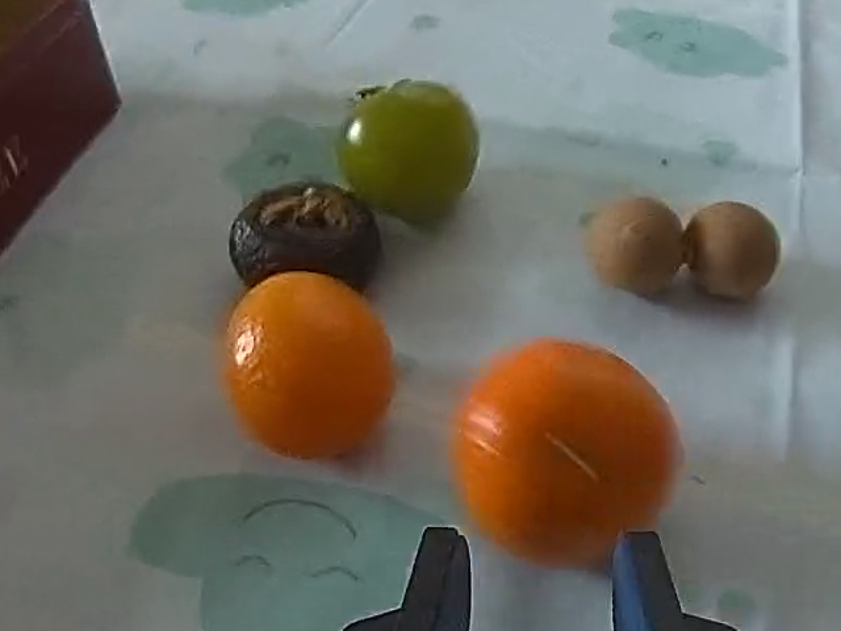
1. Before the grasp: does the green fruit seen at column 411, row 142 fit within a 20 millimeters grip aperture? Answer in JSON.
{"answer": false}
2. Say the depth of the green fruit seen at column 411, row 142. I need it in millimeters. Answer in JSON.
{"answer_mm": 191}
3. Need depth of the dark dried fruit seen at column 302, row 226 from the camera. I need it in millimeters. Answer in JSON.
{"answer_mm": 182}
